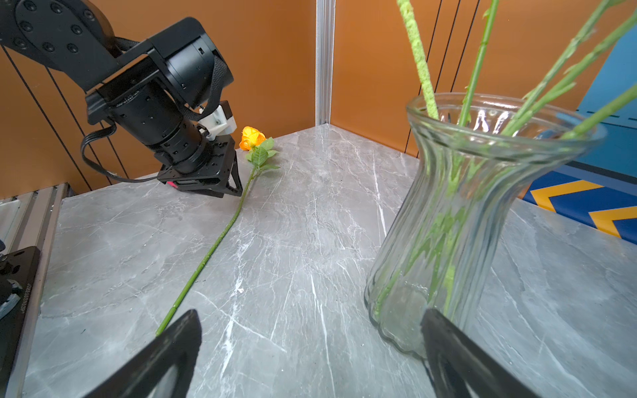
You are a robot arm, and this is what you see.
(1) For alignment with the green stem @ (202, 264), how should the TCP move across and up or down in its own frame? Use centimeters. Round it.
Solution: It's 15 centimeters to the left and 14 centimeters down.
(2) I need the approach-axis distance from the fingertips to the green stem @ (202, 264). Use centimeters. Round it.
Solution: The green stem @ (202, 264): 17 centimeters.
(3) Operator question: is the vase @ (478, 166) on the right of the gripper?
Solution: Yes
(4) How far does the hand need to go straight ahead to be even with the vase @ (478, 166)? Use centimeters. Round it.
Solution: I'd say 5 centimeters.
